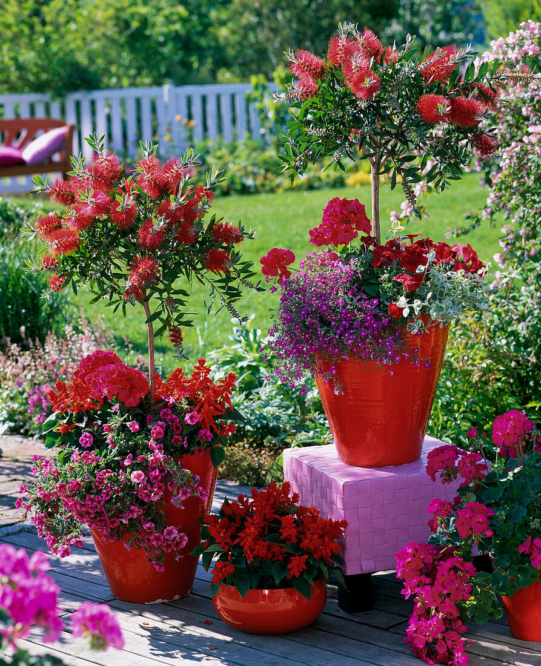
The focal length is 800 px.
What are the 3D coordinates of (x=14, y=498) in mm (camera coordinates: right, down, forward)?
(-1087, 703, 3379)

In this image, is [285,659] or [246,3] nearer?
[285,659]

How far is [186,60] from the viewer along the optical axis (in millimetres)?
14273

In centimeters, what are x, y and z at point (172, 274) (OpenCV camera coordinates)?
(-30, -18, 244)

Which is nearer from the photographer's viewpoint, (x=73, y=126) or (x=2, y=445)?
(x=2, y=445)

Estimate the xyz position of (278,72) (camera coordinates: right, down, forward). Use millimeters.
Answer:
(84, -2589, 7906)

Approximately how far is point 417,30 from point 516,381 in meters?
12.9

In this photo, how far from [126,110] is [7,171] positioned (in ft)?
11.3

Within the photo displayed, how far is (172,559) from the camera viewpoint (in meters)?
2.50

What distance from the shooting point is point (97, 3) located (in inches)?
498

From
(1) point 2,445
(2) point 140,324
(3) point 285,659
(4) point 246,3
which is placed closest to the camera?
(3) point 285,659

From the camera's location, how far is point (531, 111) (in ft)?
11.5

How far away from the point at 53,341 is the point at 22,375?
245 millimetres

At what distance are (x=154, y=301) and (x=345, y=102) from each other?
3551mm

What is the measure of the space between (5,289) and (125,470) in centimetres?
283

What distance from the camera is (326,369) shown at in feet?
8.05

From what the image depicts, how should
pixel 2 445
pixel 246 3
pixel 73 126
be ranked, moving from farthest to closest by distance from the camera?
pixel 246 3 > pixel 73 126 > pixel 2 445

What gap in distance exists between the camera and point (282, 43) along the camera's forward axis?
13.1 m

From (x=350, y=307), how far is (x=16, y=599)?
1467 mm

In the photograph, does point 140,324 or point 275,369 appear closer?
point 275,369

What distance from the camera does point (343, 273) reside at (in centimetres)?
241

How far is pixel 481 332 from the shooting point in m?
3.74

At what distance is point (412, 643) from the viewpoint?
219cm
